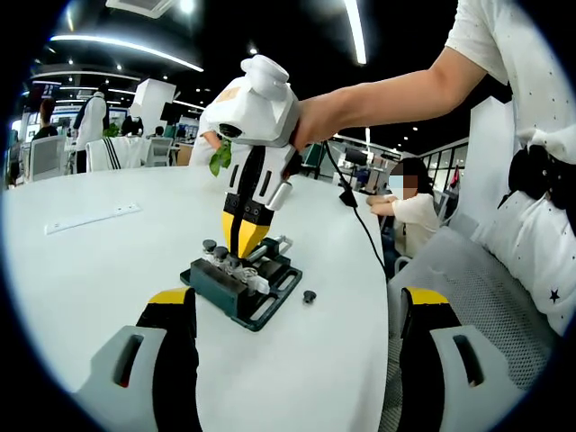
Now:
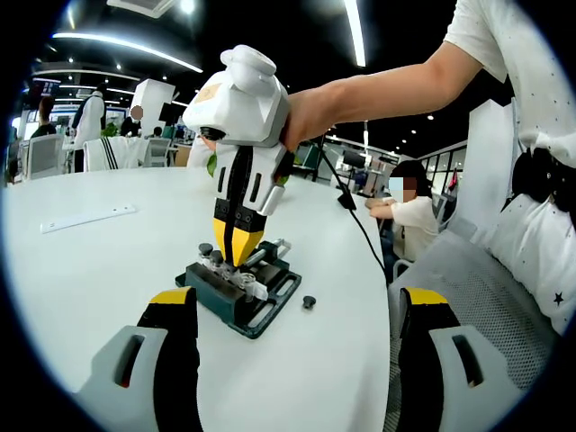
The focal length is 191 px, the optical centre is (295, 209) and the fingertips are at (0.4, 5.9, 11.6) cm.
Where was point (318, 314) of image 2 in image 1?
[319, 309]
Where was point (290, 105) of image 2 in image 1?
[300, 110]
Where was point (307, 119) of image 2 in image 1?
[315, 122]
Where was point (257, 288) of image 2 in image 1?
[259, 282]
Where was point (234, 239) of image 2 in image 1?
[241, 232]
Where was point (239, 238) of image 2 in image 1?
[246, 231]
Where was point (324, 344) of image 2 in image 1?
[324, 337]
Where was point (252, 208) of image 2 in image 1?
[261, 202]
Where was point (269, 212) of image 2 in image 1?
[276, 207]
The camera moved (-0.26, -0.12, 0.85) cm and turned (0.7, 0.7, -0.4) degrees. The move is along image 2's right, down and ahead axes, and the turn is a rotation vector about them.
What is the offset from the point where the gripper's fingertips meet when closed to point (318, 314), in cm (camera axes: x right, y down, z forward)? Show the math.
Same point in image 1: (319, 309)
Lens distortion: too large to triangulate
Estimated depth: about 23.4 cm
Right of the camera: about 3.2 cm
Down from the camera: about 14.5 cm
Offset = (right, down, depth) - fingertips = (3.2, 14.5, 23.4) - (0.4, 5.9, 11.6) = (2.8, 8.6, 11.8) cm
Between the fingers? no
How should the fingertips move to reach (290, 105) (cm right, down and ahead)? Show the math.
Same point in image 1: (300, 110)
Lens distortion: too large to triangulate
Estimated depth: about 16.0 cm
Right of the camera: about -0.5 cm
Down from the camera: about -9.7 cm
Offset = (right, down, depth) - fingertips = (-0.5, -9.7, 16.0) - (0.4, 5.9, 11.6) = (-0.9, -15.6, 4.4) cm
Between the fingers? no
